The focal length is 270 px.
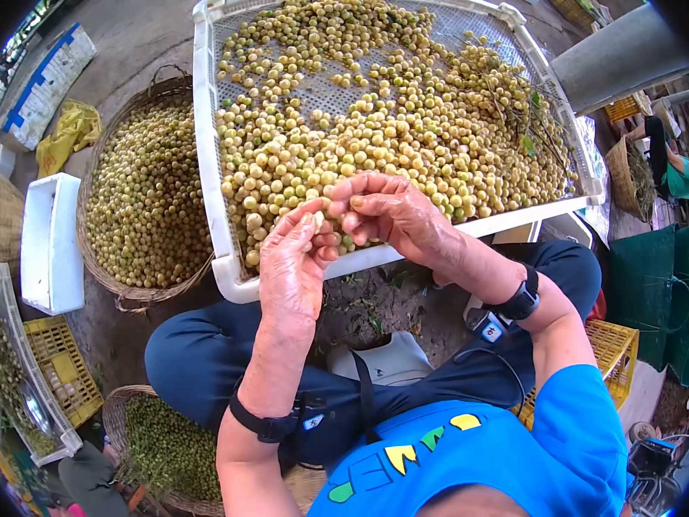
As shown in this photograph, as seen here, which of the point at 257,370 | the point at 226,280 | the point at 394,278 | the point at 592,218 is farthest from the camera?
the point at 592,218

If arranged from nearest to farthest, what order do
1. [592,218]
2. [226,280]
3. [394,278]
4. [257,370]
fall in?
[257,370]
[226,280]
[394,278]
[592,218]

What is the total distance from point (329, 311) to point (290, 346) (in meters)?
0.477

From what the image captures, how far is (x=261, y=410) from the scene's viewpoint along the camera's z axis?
0.220 metres

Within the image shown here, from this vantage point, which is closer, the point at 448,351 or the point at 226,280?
the point at 226,280

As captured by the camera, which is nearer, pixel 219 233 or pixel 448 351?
pixel 219 233

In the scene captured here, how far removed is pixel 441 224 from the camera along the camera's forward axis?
0.757 ft

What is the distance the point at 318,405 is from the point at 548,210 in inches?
20.85

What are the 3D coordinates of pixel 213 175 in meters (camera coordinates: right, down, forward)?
(-0.178, -0.114, 0.316)

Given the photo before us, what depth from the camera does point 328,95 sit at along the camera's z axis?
374 millimetres

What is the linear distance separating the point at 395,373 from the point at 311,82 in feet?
1.863

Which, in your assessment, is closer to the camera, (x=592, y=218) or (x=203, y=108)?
(x=203, y=108)

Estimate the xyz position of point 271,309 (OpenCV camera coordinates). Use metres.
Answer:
(-0.063, 0.044, 0.219)

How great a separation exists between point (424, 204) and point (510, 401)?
1.233 ft

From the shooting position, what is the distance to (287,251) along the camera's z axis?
0.231 metres

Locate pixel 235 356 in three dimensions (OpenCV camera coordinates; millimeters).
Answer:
(-125, 111, 270)

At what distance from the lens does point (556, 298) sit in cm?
23.6

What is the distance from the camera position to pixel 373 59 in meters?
0.384

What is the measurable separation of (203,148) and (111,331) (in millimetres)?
784

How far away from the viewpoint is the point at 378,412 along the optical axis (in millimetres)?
349

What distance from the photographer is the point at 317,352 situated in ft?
2.323

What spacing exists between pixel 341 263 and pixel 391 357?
33.5 cm

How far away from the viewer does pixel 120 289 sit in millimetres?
448
